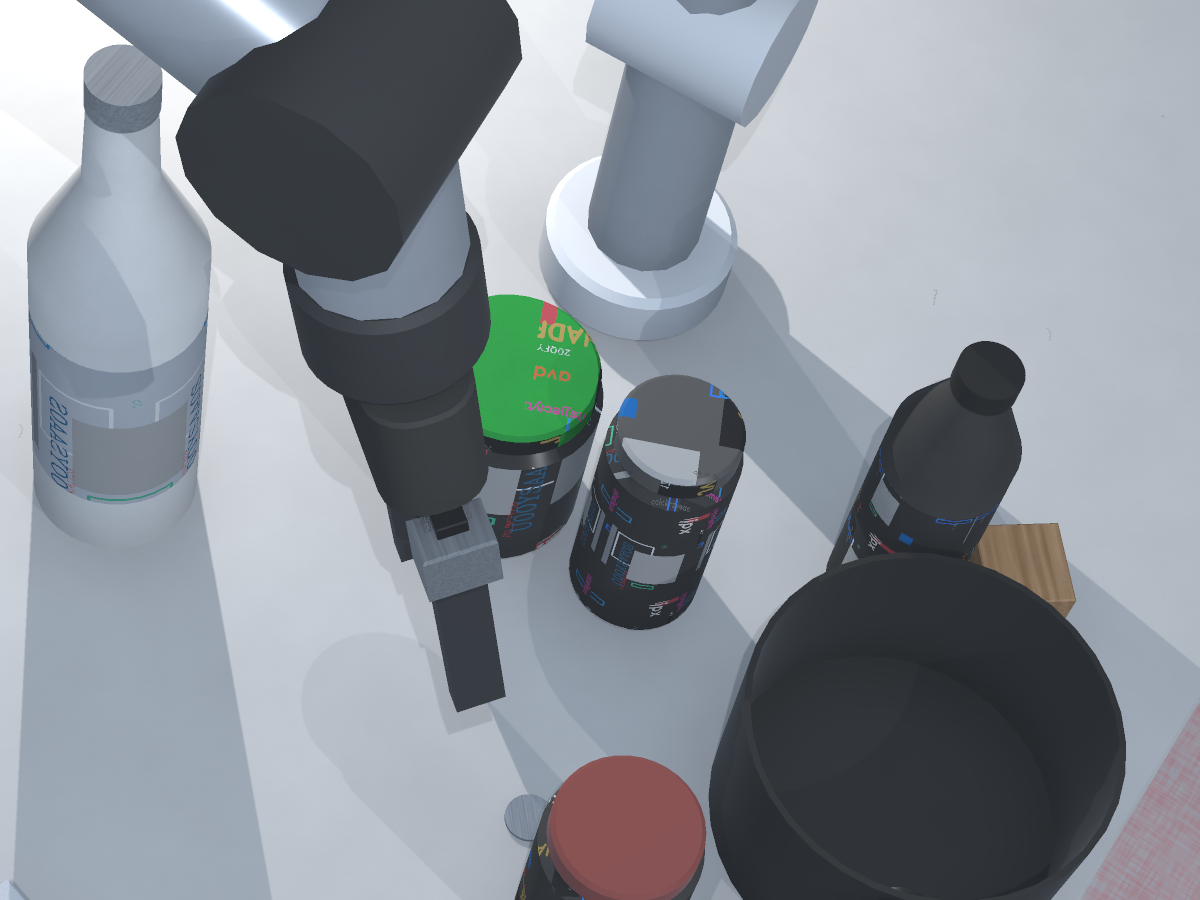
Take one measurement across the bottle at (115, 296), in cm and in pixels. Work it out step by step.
Real span ≈ 7.4 cm
Edges: (28, 296), (208, 296)
Span in the image = 208 - 28 = 180 px
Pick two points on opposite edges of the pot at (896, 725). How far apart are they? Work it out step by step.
Real span ≈ 17.4 cm
Edges: (726, 725), (1122, 725)
Span in the image = 1122 - 726 = 396 px
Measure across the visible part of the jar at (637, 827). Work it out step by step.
Real span ≈ 7.0 cm
Edges: (538, 827), (705, 827)
Span in the image = 705 - 538 = 167 px
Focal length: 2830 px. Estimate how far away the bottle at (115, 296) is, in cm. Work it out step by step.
Distance from the camera = focal length × real span / span in the image = 2830 × 7.4 / 180 = 116.3 cm
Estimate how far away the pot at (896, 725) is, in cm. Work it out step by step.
Distance from the camera = focal length × real span / span in the image = 2830 × 17.4 / 396 = 124.3 cm
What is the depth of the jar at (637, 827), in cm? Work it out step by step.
Distance from the camera = focal length × real span / span in the image = 2830 × 7.0 / 167 = 118.6 cm
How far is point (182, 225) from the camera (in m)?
1.16
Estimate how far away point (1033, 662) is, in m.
1.29
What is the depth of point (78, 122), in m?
1.44
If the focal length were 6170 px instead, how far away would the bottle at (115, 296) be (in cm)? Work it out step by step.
Distance from the camera = focal length × real span / span in the image = 6170 × 7.4 / 180 = 253.7 cm
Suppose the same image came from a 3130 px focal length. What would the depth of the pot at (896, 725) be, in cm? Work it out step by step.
Distance from the camera = focal length × real span / span in the image = 3130 × 17.4 / 396 = 137.5 cm
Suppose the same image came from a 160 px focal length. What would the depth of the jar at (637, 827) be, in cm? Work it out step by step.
Distance from the camera = focal length × real span / span in the image = 160 × 7.0 / 167 = 6.7 cm
